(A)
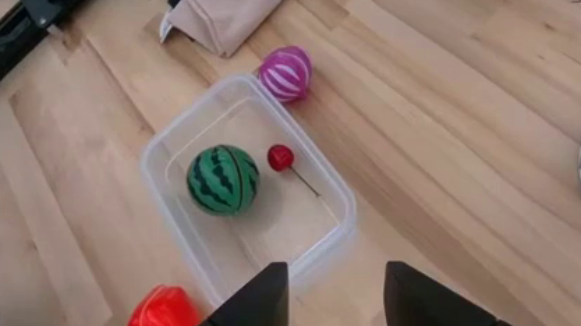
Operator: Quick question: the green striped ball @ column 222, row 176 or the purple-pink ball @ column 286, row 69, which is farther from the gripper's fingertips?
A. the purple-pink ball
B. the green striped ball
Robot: A
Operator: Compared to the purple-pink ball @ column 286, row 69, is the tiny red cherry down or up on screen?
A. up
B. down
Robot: B
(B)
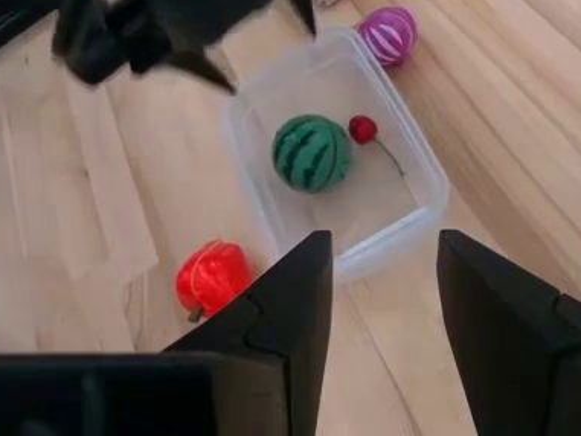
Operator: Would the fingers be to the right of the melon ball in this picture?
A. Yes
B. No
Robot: A
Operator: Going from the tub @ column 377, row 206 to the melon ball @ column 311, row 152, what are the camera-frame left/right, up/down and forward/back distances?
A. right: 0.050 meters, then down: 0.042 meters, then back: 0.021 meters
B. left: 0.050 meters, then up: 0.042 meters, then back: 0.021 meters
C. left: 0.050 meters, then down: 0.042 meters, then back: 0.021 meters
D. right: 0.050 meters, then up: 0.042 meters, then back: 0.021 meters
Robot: B
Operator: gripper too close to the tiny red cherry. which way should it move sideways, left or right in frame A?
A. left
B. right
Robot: B
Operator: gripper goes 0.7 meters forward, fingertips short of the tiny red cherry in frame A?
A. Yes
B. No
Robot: B
